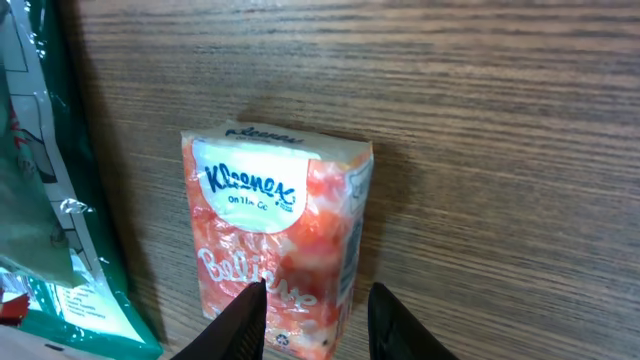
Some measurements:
Lateral offset, tool tip to the small orange-red Kleenex tissue pack at pixel (275,240), in centimeters?
Answer: 1.2 cm to the left
How far forward must the end effector still travel before its fingertips draw level with the small orange-red Kleenex tissue pack at pixel (275,240), in centimeters?
Answer: 0.7 cm
in gripper frame, up/down to the small orange-red Kleenex tissue pack at pixel (275,240), in centimeters?
Answer: 1.5 cm up
